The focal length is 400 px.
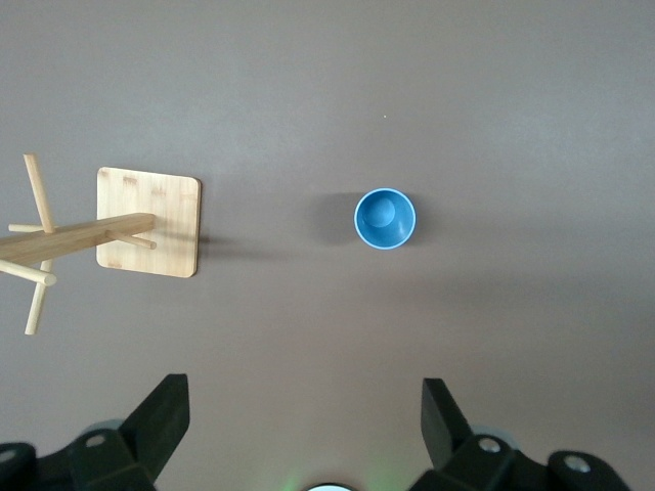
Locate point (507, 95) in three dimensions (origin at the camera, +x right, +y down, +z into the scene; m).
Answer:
(0.259, -0.226, 0.577)

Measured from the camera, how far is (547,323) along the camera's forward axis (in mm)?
638

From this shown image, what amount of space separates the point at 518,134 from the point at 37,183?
61.1 cm

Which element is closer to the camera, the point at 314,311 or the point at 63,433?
the point at 314,311

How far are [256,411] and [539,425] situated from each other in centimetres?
48.6

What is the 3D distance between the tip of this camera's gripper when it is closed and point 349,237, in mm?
471

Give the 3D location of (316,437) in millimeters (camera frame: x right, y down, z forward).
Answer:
(-24, 329, 693)

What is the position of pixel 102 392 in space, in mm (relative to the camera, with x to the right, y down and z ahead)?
(-402, 252, 694)

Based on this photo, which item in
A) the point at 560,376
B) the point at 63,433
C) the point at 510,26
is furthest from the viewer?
the point at 63,433

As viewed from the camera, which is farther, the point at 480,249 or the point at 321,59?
the point at 480,249

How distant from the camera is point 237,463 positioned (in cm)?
71.0

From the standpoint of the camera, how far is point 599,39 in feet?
1.832

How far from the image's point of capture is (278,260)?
0.637 metres

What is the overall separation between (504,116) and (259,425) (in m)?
0.643

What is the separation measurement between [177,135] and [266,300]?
0.961ft

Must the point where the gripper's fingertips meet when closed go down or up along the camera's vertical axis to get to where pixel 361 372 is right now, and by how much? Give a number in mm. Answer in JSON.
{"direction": "down", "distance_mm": 145}

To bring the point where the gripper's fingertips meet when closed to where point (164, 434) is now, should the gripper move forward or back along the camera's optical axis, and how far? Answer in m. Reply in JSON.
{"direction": "back", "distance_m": 0.034}

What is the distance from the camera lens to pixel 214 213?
628mm

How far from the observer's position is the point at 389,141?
59.6cm

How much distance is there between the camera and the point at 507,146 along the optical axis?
0.591m

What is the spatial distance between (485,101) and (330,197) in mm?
269

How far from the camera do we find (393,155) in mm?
600

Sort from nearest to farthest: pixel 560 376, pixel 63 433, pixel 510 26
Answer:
1. pixel 510 26
2. pixel 560 376
3. pixel 63 433

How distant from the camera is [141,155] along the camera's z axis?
61.6cm

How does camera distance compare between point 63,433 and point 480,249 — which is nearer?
point 480,249

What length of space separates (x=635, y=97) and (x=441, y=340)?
1.502 feet

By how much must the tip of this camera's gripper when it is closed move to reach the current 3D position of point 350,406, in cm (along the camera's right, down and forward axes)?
(4.4, 20.7, 51.5)
